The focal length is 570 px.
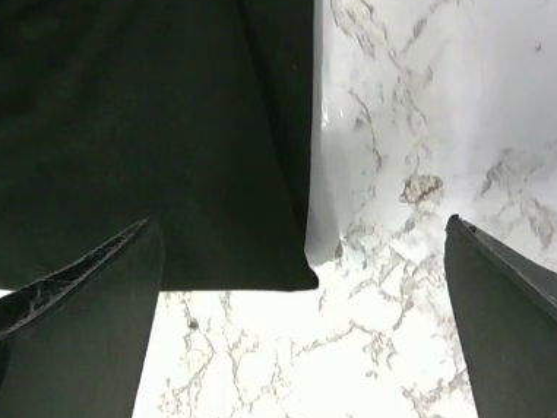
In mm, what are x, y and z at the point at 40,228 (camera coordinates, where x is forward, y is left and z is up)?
(192, 78, -6)

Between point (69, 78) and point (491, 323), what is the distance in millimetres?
142

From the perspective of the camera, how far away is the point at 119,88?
0.578ft

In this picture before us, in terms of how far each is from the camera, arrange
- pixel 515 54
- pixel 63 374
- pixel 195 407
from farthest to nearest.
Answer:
pixel 195 407 → pixel 515 54 → pixel 63 374

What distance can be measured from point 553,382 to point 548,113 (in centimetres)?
8.3

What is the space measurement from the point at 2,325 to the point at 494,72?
0.410ft

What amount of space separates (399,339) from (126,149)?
10.3cm

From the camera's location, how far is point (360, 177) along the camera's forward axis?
168mm

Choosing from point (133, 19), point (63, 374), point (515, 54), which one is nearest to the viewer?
point (63, 374)

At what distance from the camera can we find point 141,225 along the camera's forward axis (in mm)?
144

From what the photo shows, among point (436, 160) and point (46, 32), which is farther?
point (46, 32)

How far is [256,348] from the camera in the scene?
201 millimetres

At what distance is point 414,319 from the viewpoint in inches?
6.90

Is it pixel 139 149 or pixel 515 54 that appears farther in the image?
pixel 139 149

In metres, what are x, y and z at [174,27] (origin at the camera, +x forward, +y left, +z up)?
(0.167, 0.031, 0.054)

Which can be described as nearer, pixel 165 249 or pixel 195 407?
pixel 165 249

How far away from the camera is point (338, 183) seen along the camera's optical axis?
0.563 feet

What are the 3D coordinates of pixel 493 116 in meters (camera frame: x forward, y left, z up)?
(0.149, -0.058, 0.025)

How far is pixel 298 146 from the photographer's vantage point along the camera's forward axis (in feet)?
0.558

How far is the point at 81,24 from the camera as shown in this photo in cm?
17.5

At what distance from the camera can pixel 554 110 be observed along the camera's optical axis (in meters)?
0.142

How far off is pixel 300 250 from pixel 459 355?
0.057 metres

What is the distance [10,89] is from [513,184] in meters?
0.157
